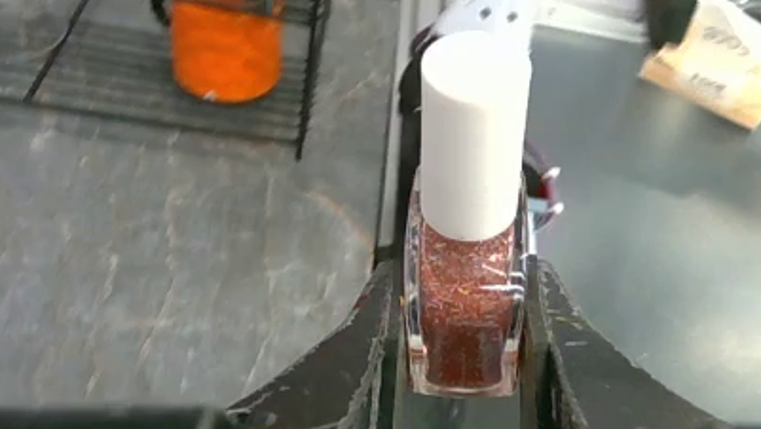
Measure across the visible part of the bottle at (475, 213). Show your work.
Actual size ≈ 2.0 cm
Edges: (409, 212), (526, 214)
Size in pixels = √((526 - 409)² + (214 - 212)²) = 117 px
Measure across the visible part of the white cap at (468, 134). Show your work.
Actual size ≈ 1.5 cm
Edges: (422, 134), (523, 136)
Size in pixels = √((523 - 422)² + (136 - 134)²) = 101 px
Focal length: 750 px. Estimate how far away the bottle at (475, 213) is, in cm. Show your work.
Depth = focal length × actual size / size in pixels = 750 × 2.0 / 117 = 12.8 cm
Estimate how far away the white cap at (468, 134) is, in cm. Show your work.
Depth = focal length × actual size / size in pixels = 750 × 1.5 / 101 = 11.1 cm
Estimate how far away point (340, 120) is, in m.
0.658
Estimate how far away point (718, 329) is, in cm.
61.5
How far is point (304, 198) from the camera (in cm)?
59.5
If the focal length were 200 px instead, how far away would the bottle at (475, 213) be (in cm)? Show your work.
Depth = focal length × actual size / size in pixels = 200 × 2.0 / 117 = 3.4 cm
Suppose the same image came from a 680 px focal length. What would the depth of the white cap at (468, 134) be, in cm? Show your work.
Depth = focal length × actual size / size in pixels = 680 × 1.5 / 101 = 10.1 cm
